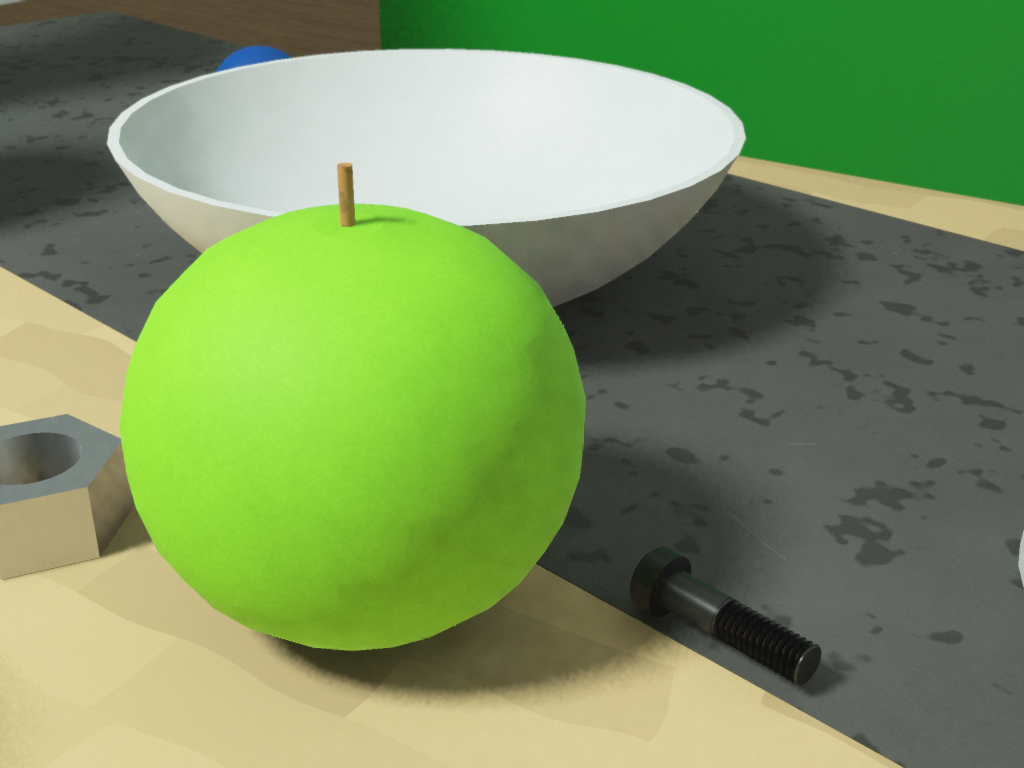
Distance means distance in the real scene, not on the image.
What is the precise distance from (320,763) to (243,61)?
13.25 inches

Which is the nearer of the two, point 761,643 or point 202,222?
point 761,643

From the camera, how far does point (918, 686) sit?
0.215m

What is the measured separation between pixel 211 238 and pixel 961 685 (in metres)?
0.199

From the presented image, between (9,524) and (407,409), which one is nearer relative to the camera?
(407,409)

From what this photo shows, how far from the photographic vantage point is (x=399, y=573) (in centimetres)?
18.7

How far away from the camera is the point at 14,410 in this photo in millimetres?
300

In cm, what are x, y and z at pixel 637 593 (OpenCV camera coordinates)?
(2.3, 3.9, 22.7)

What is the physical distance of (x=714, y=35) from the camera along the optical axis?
2.810 ft

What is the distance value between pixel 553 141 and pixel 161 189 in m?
0.164

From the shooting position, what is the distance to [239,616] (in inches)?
7.91

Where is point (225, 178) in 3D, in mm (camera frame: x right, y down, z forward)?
(-91, -65, 390)

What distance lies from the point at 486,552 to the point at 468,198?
0.247m

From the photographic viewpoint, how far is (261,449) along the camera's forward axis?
7.11 inches

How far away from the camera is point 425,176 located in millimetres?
428

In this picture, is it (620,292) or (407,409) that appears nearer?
(407,409)

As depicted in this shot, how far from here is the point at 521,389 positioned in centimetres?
19.3
